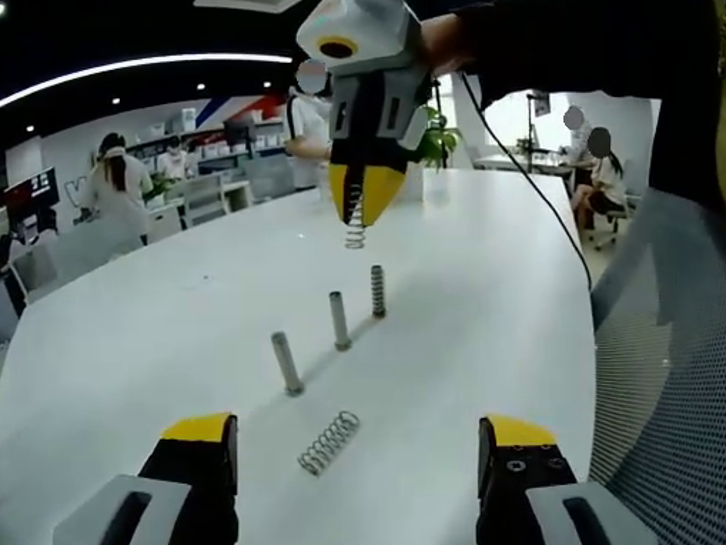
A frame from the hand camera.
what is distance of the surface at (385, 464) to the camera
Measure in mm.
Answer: The camera is 167 mm from the surface at (385, 464).
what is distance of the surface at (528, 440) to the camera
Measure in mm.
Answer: The camera is 77 mm from the surface at (528, 440).
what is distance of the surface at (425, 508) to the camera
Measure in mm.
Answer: The camera is 133 mm from the surface at (425, 508).
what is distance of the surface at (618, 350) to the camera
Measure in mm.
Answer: The camera is 223 mm from the surface at (618, 350).
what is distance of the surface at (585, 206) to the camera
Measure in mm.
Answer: The camera is 2443 mm from the surface at (585, 206).
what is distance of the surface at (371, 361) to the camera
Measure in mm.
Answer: The camera is 265 mm from the surface at (371, 361).
